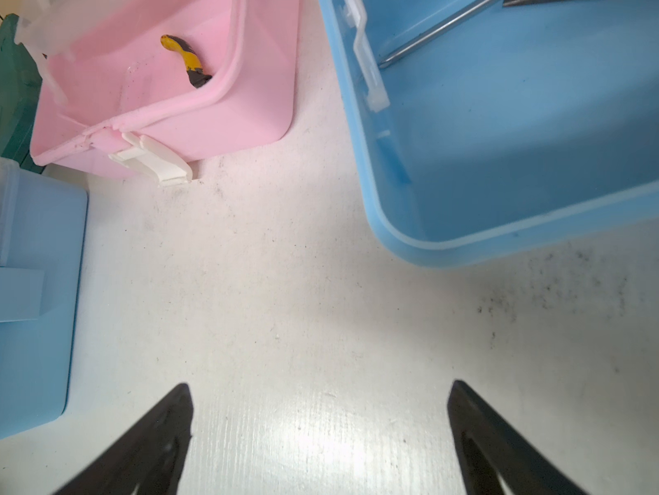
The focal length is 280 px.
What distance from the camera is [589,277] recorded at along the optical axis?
0.133m

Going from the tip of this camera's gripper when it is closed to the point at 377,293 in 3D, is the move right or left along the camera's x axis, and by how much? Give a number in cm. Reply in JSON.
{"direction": "right", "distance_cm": 3.4}

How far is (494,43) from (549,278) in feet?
0.396

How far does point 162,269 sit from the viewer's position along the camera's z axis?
9.66 inches

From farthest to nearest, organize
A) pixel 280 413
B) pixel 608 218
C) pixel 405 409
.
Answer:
pixel 280 413 > pixel 405 409 > pixel 608 218

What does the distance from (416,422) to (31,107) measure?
1.891 feet

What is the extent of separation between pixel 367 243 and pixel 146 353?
0.723 feet

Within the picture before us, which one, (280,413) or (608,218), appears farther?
(280,413)

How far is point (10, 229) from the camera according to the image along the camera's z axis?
24.2 centimetres

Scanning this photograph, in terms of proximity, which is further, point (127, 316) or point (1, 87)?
point (1, 87)

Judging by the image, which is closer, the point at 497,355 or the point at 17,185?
the point at 497,355

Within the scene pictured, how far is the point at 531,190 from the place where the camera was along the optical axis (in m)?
0.144

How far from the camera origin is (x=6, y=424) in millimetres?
232

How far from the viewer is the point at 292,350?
0.183 meters

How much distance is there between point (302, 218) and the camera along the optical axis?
0.634ft

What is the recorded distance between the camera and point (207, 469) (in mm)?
198

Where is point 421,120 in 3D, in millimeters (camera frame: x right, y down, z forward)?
(54, -70, 169)

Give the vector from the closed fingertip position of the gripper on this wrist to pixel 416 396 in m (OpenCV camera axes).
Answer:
(0.052, 0.024, 0.057)

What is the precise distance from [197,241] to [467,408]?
0.218 metres

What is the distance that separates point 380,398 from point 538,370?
76mm

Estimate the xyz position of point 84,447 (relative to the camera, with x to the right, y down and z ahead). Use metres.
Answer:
(-0.242, 0.183, 0.256)

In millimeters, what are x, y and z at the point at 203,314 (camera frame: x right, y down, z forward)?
(-103, 51, 218)

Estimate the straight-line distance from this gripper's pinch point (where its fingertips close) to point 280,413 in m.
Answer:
0.103

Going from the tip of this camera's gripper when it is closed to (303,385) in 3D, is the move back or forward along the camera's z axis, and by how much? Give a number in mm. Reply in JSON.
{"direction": "forward", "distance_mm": 82}

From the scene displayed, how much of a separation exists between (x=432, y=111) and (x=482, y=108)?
0.083 feet

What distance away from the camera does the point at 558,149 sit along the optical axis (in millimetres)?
142

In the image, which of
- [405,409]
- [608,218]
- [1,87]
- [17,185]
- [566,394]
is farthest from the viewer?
[1,87]
